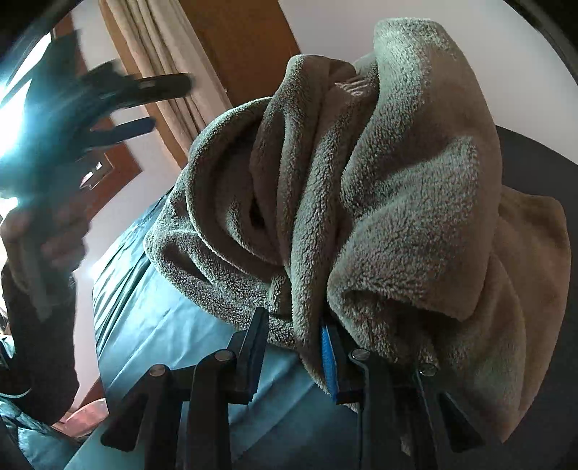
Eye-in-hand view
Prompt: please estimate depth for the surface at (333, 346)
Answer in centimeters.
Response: roughly 8.0 cm

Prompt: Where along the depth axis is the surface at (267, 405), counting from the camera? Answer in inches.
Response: roughly 4.9 in

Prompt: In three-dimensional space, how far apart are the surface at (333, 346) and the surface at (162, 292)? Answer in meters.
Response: roughly 0.252 m

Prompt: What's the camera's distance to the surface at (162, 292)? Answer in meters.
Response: roughly 0.250 m

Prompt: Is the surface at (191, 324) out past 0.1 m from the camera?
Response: yes

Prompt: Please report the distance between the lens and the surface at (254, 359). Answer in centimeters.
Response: roughly 7.7 cm

